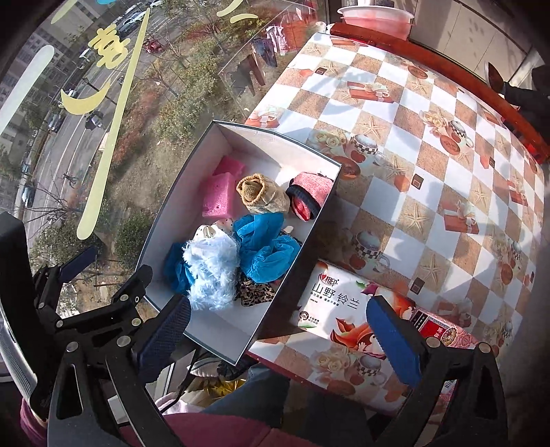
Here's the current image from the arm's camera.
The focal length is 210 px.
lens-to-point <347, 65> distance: 34.6 cm
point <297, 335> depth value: 31.3 cm
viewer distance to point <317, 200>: 29.1 cm
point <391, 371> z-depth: 27.0 cm
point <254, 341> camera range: 30.0 cm
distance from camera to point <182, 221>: 32.9 cm
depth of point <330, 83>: 35.0 cm
